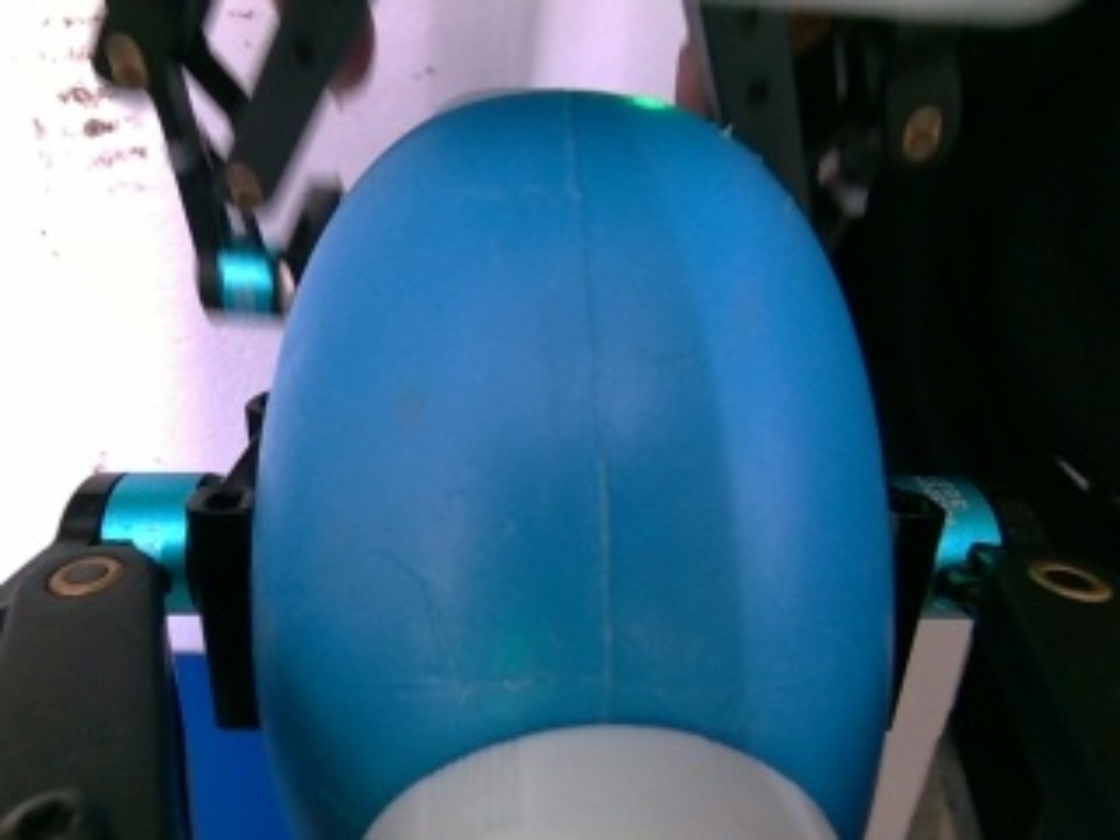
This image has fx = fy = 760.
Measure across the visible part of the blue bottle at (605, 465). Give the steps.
True size: about 5.9 cm
Edge pixels: (260, 465), (880, 465)
Size in pixels = 880 - 260 = 620 px
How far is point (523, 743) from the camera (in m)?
0.058
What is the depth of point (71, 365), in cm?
29.7
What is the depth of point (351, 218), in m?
0.077
